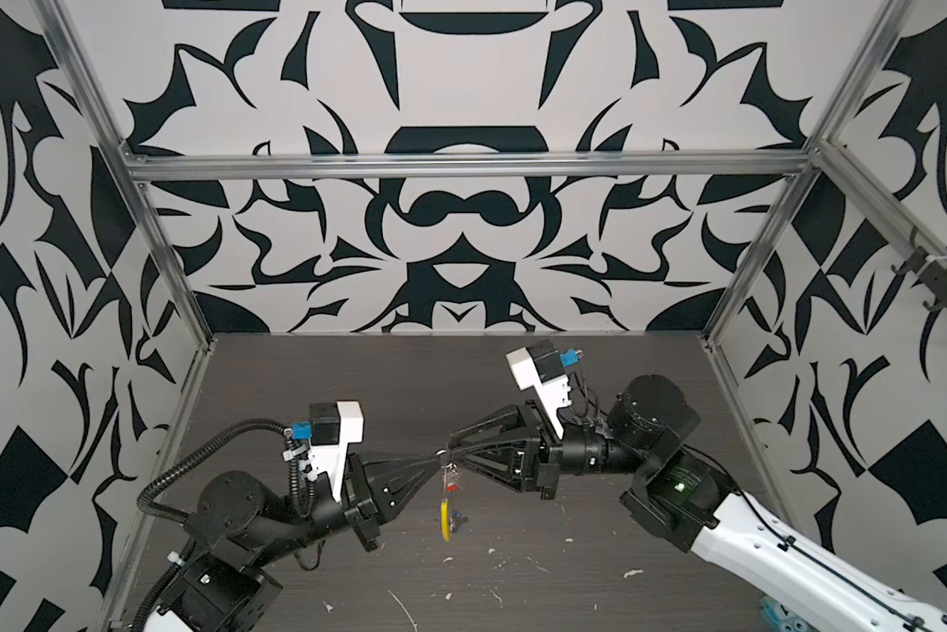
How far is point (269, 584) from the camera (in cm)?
50.4
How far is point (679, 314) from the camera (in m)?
1.232
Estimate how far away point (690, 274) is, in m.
1.159
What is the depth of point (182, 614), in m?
0.478
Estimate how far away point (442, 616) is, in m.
0.850
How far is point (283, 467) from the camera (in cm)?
48.3
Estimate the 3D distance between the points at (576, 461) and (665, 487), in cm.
8.7
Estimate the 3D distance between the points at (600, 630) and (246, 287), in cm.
96.4
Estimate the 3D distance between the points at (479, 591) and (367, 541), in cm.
41.8
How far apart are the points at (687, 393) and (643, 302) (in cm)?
78.3
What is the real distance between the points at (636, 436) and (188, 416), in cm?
94.1
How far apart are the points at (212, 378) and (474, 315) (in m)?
0.607
